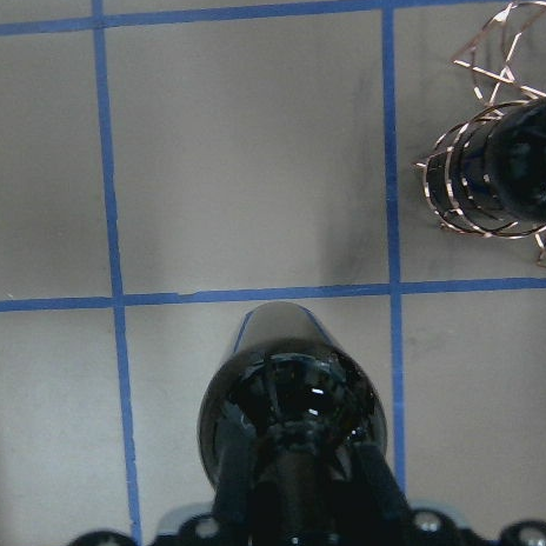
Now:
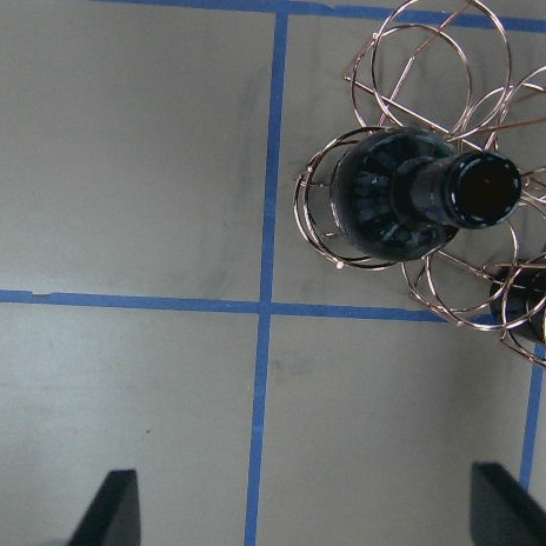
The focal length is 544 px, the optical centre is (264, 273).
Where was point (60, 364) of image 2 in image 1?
[209, 357]
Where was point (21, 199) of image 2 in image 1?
[162, 210]
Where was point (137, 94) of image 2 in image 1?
[258, 101]
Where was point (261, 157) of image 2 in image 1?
[379, 145]
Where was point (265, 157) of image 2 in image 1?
[383, 145]
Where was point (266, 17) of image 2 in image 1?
[373, 13]
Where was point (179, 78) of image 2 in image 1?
[296, 81]
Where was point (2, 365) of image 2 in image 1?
[157, 362]
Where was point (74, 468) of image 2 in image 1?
hidden
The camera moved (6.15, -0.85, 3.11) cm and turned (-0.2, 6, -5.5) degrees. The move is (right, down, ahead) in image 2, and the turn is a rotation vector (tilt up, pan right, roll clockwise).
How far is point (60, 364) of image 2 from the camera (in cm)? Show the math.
Match in image 1: (209, 357)
Lens distortion: small
With the camera's turn undone = (209, 357) rotated by (0.2, -6, 5.5) degrees = (143, 348)
Parallax in x = 143 - 60 = 83 px
Pixels from centre = 143 - 264 = -121 px
Depth = (focal length * move right - pixels from centre * move ahead) / parallax = (544 * 6.15 - (-121) * 3.11) / 83 = (3345.6 - (-376.31)) / 83 = 3721.91 / 83 = 44.8 cm
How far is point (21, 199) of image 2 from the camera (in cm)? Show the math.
Match in image 1: (162, 210)
Lens distortion: small
With the camera's turn undone = (162, 210) rotated by (0.2, -6, 5.5) degrees = (109, 194)
Parallax in x = 109 - 21 = 88 px
Pixels from centre = 109 - 264 = -155 px
Depth = (focal length * move right - pixels from centre * move ahead) / parallax = (544 * 6.15 - (-155) * 3.11) / 88 = (3345.6 - (-482.05)) / 88 = 3827.65 / 88 = 43.5 cm
